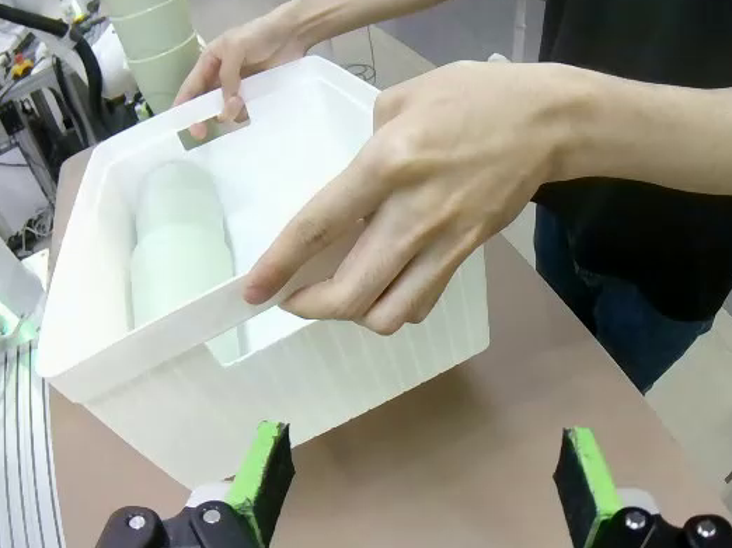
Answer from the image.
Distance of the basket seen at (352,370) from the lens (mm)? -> About 305 mm.
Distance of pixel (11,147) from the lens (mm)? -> About 1993 mm.
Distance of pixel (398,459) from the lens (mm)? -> About 444 mm.
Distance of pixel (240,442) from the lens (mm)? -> About 276 mm.
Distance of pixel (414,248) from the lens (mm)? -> About 208 mm.
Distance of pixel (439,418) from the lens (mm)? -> About 467 mm.
